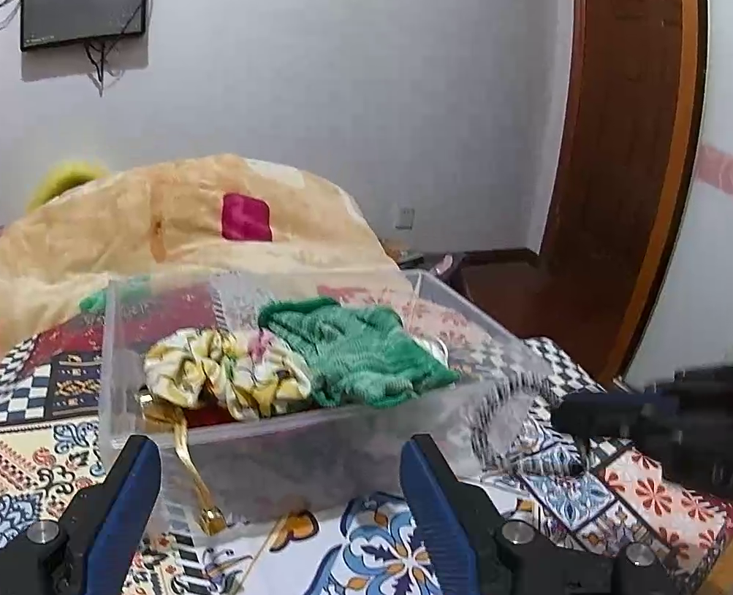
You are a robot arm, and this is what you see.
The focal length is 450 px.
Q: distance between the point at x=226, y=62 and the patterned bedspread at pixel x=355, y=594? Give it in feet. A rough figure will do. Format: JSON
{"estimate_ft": 5}
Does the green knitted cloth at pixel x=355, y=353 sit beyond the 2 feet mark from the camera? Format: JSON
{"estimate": false}
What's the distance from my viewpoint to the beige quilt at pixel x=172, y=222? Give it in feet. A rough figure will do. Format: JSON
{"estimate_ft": 2}
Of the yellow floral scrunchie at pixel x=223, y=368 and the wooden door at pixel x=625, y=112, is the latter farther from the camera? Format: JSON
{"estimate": true}
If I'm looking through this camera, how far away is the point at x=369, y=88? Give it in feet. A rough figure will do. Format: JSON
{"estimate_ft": 5}
